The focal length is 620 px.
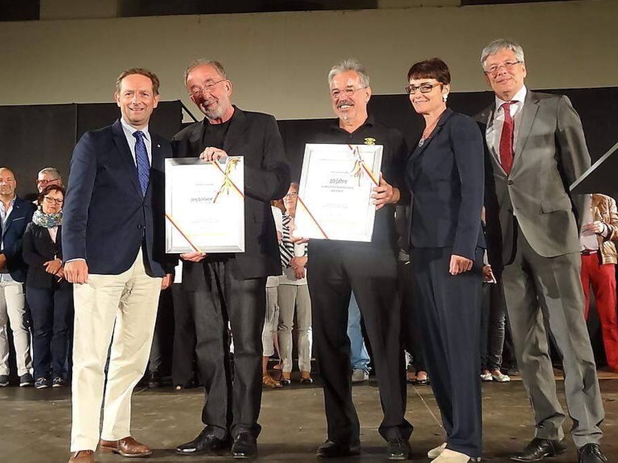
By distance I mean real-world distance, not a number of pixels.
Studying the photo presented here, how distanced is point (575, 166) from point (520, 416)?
1.61 meters

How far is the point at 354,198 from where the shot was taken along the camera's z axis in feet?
7.97

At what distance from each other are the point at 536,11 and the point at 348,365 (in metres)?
6.12

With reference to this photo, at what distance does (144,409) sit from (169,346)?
181 centimetres

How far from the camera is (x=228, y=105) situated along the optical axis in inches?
106

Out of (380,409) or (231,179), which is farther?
(380,409)

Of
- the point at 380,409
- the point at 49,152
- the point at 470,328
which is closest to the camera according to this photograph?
the point at 470,328

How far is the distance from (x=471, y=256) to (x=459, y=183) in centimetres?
31

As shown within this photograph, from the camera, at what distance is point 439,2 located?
7303 mm

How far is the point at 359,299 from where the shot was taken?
2502mm

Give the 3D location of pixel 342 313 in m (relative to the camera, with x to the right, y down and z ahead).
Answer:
(0.14, 0.34, 2.56)

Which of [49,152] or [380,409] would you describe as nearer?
[380,409]

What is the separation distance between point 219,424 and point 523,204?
154 centimetres

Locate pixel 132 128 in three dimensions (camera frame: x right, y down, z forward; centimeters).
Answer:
(-75, -44, 264)

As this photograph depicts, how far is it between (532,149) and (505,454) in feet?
4.13

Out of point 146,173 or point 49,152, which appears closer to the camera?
point 146,173

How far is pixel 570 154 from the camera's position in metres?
2.45

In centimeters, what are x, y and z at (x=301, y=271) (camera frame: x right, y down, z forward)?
(-6, 32, 496)

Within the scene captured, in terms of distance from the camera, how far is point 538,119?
249cm

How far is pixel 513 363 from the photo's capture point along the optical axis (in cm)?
571

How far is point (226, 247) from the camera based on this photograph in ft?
8.13

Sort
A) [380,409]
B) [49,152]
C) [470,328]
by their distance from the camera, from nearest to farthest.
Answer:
[470,328] < [380,409] < [49,152]

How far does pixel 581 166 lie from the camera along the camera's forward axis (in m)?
2.46
